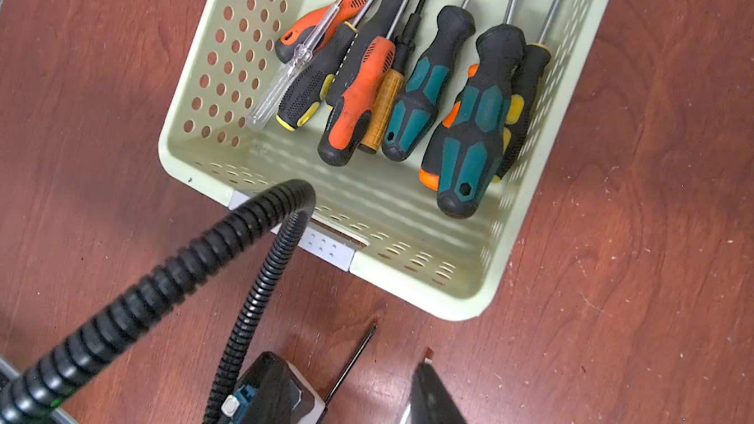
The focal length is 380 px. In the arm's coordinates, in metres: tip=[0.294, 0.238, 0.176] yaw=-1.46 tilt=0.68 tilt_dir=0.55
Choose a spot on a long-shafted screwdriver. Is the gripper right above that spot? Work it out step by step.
Long-shafted screwdriver: at (407, 40)
Going straight down, the gripper lands at: (441, 292)
Error right in the picture ≈ -0.018 m
Error up in the picture ≈ 0.163 m
Picture right, in the arm's axes = (cos(yaw), sin(yaw)) = (cos(-1.46), sin(-1.46)) = (0.111, -0.994)
Picture up, in the arm's axes = (-sin(yaw), cos(yaw)) = (0.994, 0.111)
Move = error right × picture right + error up × picture up = -0.018 × (0.111, -0.994) + 0.163 × (0.994, 0.111) = (0.160, 0.036) m
New position = tip + move = (0.294, 0.238) + (0.160, 0.036) = (0.454, 0.274) m
Length of the move = √(0.160² + 0.036²) = 0.164 m
Lined up (within 0.02 m)? 0.164 ≥ 0.02, so no
